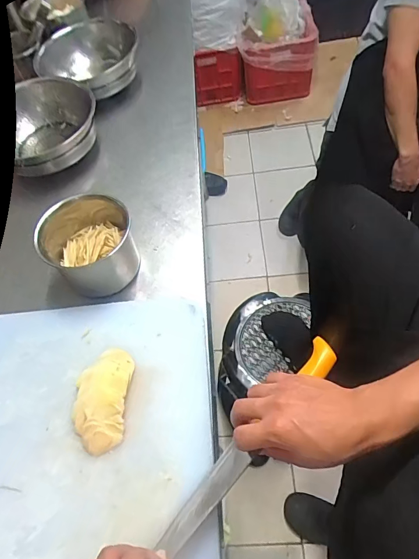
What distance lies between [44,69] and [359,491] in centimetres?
93.7

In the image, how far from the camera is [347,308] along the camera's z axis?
0.53 metres

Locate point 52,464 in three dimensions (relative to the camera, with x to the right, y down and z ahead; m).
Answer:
(-0.188, 0.221, 0.455)

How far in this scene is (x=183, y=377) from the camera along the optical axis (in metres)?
0.50

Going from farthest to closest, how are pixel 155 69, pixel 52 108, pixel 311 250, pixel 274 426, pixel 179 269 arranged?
pixel 155 69 → pixel 52 108 → pixel 179 269 → pixel 311 250 → pixel 274 426

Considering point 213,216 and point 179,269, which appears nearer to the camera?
point 179,269

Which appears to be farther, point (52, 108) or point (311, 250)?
point (52, 108)

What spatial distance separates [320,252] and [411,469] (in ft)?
0.96

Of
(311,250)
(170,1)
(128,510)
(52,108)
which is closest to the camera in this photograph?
(128,510)

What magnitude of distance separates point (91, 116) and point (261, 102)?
1.60 metres

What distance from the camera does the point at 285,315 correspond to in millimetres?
1007

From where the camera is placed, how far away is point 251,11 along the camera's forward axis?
182.8 centimetres

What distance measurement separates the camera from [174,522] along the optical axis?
40.5cm

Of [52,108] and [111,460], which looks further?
[52,108]

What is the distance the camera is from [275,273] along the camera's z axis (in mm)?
1574

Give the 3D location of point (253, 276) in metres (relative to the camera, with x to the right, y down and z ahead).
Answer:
(0.181, -0.013, 1.579)

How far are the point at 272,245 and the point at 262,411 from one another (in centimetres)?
131.5

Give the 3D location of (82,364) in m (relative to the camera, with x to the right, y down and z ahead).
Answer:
(-0.169, 0.114, 0.513)

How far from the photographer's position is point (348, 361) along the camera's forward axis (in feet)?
1.70

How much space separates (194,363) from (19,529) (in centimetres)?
26.8

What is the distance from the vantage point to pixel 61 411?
1.592 feet

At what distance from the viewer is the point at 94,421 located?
0.46m

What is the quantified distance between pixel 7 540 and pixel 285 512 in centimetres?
92.9
